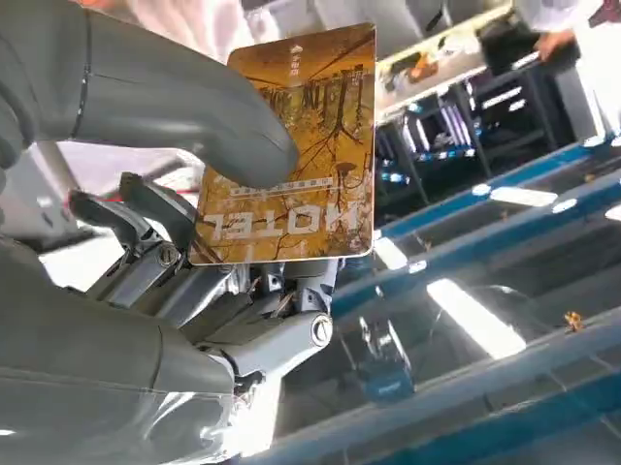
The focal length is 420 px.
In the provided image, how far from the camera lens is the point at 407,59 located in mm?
2514

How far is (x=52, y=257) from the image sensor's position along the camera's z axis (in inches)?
45.67

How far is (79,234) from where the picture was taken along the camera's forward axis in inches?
51.67

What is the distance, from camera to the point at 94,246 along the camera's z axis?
131.0 cm

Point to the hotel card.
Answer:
[309, 165]

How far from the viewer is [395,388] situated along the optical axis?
6.814ft

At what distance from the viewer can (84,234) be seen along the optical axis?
52.06 inches
